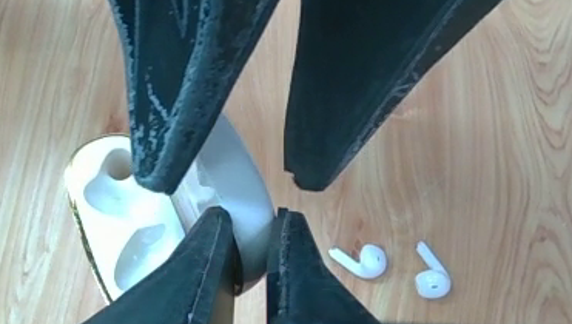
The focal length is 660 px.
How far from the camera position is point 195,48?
0.108 m

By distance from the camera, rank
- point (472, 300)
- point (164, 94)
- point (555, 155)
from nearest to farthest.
point (164, 94) → point (472, 300) → point (555, 155)

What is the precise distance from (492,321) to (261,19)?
0.968 ft

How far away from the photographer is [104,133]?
412mm

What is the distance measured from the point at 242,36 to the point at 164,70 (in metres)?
0.021

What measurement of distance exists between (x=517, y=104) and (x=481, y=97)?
21 mm

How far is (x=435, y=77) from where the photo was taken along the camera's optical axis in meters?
0.410

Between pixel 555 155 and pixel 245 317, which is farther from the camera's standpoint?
pixel 555 155

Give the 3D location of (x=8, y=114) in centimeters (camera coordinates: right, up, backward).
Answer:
(-17.9, 3.0, -42.2)

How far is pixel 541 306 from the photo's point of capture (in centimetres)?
35.5

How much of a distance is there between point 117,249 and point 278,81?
28.3 centimetres

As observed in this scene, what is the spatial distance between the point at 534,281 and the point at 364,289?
91mm

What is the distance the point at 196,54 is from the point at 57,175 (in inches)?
12.68

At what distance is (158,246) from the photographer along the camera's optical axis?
0.146 m

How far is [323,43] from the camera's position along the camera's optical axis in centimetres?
14.7

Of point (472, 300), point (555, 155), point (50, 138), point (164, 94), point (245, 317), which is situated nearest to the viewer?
point (245, 317)

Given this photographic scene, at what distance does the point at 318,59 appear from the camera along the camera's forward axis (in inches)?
5.86

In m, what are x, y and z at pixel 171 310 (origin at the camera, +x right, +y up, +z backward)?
(-0.015, -0.020, -0.089)

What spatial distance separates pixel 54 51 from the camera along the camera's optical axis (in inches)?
17.21

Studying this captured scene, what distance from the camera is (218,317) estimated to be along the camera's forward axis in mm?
92

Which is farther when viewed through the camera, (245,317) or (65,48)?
(65,48)

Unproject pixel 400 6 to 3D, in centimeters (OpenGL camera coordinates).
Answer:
(2.2, 3.0, -12.8)

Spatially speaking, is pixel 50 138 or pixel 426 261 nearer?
pixel 426 261
